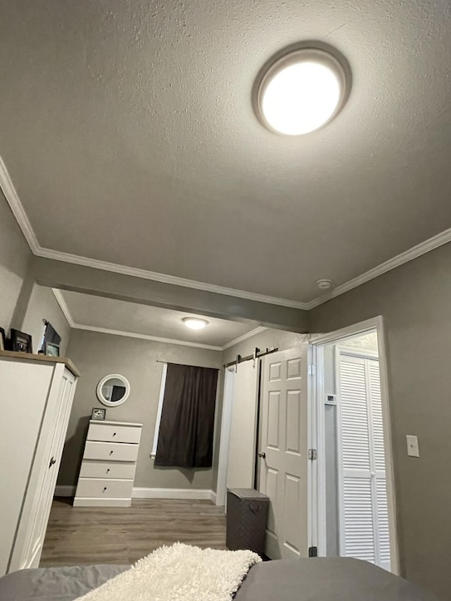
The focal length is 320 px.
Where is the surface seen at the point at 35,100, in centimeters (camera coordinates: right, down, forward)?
(-79, -83, 133)

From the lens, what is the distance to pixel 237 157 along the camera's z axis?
5.16 ft

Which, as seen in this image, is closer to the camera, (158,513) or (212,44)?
(212,44)

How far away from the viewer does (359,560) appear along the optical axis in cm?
141

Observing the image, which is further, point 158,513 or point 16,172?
point 158,513

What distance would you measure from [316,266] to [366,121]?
1259mm

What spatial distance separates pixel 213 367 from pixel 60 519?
304 cm

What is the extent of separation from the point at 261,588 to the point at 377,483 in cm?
240

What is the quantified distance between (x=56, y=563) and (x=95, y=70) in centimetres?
332

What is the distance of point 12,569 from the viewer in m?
1.45

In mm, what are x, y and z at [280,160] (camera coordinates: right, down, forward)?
(259, -665, 1562)

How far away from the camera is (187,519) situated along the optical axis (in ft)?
12.5

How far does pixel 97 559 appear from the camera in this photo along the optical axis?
2540 mm

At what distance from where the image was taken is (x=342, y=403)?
306 centimetres

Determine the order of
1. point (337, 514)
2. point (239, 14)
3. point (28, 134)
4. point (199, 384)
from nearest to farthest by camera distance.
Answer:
point (239, 14) < point (28, 134) < point (337, 514) < point (199, 384)

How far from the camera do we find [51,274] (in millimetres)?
2570

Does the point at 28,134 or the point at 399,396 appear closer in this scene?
the point at 28,134

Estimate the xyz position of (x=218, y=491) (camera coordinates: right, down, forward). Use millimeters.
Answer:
(-104, 2934, 4671)

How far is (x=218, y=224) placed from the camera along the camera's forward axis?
210 centimetres

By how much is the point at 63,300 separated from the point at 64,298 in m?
0.09

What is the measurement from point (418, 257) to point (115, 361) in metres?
4.37

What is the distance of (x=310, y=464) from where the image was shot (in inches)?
107

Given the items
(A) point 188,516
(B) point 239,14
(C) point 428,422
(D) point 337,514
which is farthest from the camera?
(A) point 188,516
